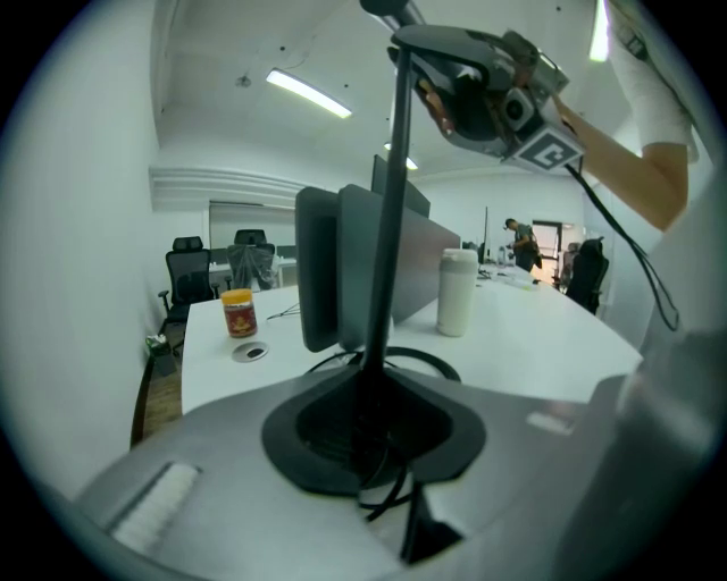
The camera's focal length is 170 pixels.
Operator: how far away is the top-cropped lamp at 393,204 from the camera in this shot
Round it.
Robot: 9 centimeters.
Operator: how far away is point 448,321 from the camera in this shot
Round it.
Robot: 35 centimeters.
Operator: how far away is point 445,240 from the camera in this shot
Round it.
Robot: 61 centimeters.
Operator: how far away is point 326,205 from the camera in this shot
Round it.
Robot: 24 centimeters.
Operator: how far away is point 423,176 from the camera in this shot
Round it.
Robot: 456 centimeters.
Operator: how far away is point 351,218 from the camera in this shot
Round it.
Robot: 23 centimeters.
